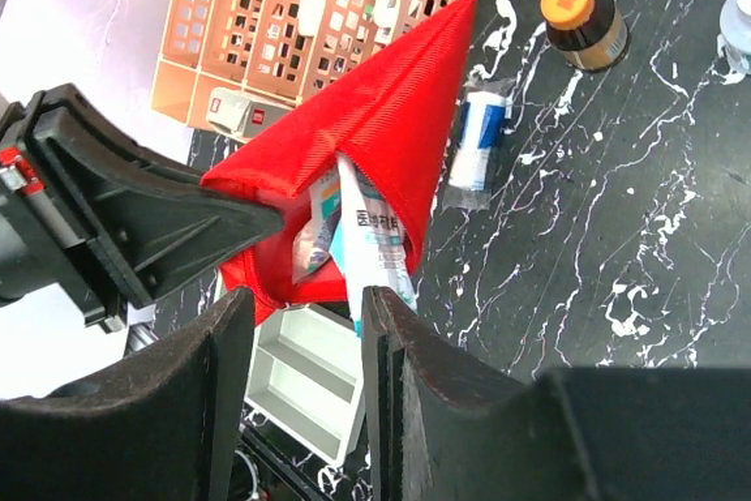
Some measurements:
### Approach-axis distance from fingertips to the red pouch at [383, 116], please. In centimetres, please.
~9.2 centimetres

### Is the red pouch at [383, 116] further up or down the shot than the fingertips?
up

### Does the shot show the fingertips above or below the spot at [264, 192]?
below

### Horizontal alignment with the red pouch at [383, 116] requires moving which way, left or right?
right

